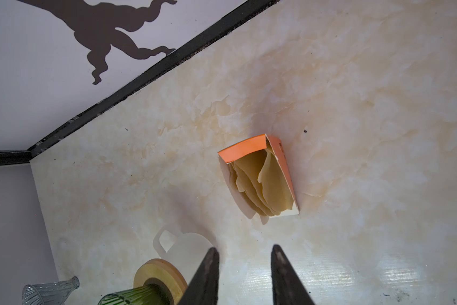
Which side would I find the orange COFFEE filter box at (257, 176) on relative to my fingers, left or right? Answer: right
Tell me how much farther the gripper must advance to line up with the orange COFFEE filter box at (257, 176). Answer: ~9.5 centimeters
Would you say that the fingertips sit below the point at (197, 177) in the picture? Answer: yes
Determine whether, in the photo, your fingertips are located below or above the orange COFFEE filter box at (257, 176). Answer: below
